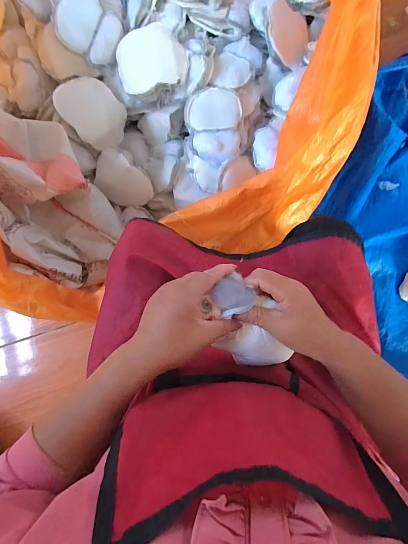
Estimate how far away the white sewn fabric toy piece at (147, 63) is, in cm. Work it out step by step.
Edges: (118, 70), (185, 50)
Physical size ≈ 17.5 cm
Size in pixels = √((185 - 118)² + (70 - 50)²) = 70 px
Focal length ≈ 290 px
Distance = focal length · physical size / size in pixels = 290 · 17.5 / 70 = 72.5 cm
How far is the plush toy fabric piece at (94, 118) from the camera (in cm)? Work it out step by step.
Edges: (63, 83), (118, 145)
Physical size ≈ 21.9 cm
Size in pixels = √((118 - 63)² + (145 - 83)²) = 83 px
Distance = focal length · physical size / size in pixels = 290 · 21.9 / 83 = 76.5 cm
